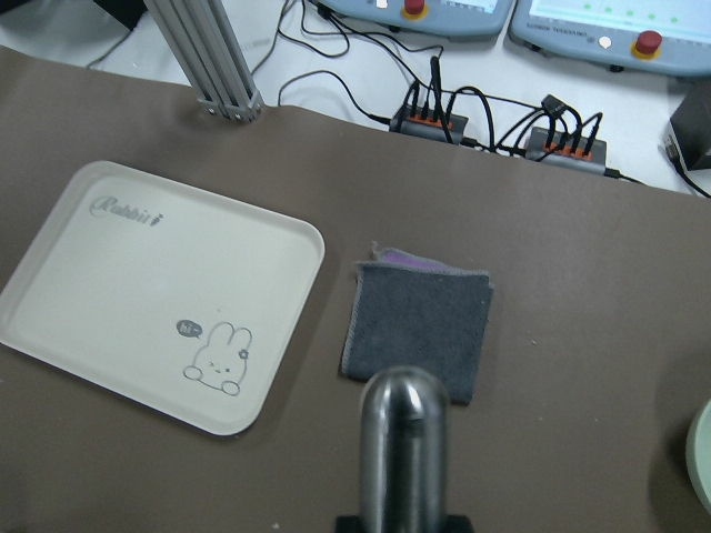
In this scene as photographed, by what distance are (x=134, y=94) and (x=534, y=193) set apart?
1.592 ft

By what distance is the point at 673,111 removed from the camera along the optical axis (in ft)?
2.175

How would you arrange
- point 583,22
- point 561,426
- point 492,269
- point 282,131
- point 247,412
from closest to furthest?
point 561,426 → point 247,412 → point 492,269 → point 282,131 → point 583,22

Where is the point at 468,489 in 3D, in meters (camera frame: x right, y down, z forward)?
(0.094, 0.190, 0.434)

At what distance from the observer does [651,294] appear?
480 millimetres

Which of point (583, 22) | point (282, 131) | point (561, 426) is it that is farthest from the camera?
point (583, 22)

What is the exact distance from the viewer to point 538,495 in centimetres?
42.6

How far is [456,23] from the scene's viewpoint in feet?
2.341

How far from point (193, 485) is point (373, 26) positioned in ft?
2.149

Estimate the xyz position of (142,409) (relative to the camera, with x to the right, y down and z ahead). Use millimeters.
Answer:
(-202, 137, 486)

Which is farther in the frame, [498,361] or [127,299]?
[127,299]

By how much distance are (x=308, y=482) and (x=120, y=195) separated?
37.1cm

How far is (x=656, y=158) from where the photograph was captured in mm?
641

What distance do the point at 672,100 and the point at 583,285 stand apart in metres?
0.356

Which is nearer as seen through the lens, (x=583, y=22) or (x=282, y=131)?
(x=282, y=131)

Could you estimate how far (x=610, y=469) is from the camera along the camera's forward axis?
0.429 m

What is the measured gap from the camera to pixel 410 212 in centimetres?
53.5

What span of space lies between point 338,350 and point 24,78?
54.8cm

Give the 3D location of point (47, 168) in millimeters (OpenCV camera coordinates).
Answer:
(-364, -114, 603)

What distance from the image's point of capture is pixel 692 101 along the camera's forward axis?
2.019 feet

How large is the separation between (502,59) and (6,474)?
0.760 meters

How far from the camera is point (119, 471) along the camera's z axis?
46.7 centimetres

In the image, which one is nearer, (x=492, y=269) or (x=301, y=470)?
(x=301, y=470)
